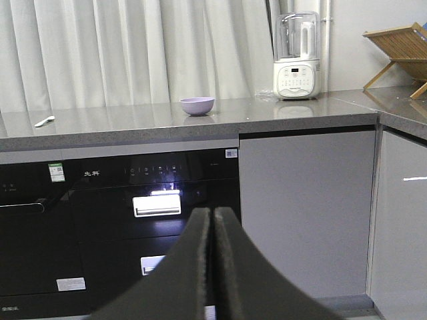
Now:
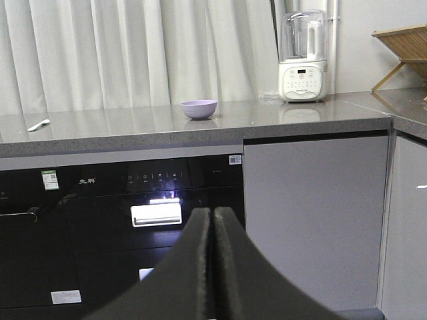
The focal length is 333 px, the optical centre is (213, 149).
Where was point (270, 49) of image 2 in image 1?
[266, 48]
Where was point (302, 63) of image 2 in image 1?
[296, 62]
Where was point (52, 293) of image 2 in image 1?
[57, 281]
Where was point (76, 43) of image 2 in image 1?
[79, 43]
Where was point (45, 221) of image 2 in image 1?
[51, 211]
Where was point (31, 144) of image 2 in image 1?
[37, 138]
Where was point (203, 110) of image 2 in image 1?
[201, 106]
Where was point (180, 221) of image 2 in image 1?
[179, 212]
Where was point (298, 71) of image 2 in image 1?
[292, 70]
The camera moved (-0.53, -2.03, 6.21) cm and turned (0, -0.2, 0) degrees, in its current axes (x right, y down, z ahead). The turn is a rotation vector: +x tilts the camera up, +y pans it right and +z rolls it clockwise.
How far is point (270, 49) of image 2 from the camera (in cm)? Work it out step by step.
Match in image 1: (266, 48)
Lens distortion: small
Without the rotation = (266, 48) rotated by (0, 0.2, 0) degrees = (267, 48)
Shift in x = 267 - 270 = -3 px, too small to triangulate
Depth: about 158.3 cm
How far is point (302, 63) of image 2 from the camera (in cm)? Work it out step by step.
Match in image 1: (296, 62)
Lens distortion: small
Without the rotation = (296, 62) rotated by (0, 0.2, 0) degrees = (297, 62)
Shift in x = 297 - 302 = -5 px, too small to triangulate
Depth: about 134.6 cm
